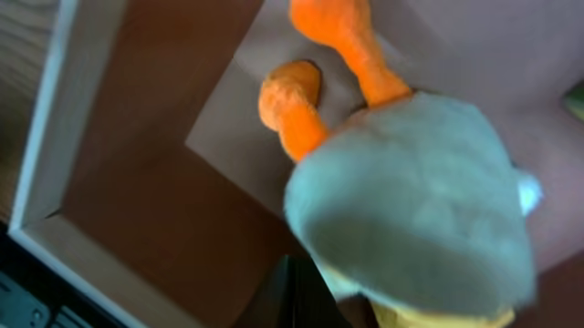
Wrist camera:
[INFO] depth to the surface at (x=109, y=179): 13 centimeters
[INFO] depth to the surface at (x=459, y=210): 8 centimeters
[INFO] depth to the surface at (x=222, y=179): 17 centimeters
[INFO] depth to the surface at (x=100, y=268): 10 centimeters
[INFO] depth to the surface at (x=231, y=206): 16 centimeters
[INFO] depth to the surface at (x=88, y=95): 9 centimeters
